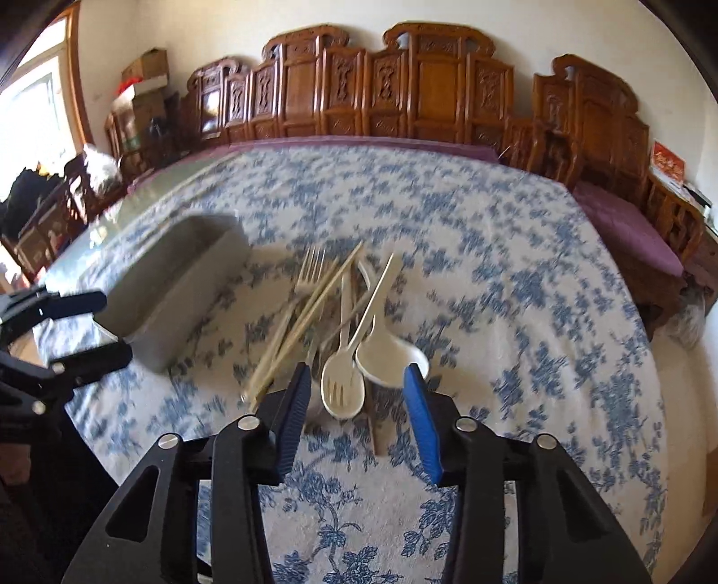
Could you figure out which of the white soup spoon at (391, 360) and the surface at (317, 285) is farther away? The surface at (317, 285).
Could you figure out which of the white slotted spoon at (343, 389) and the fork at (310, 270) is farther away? The fork.
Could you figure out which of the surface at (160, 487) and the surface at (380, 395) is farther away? The surface at (380, 395).
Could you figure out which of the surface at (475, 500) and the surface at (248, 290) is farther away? The surface at (248, 290).
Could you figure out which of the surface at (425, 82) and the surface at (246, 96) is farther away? The surface at (246, 96).
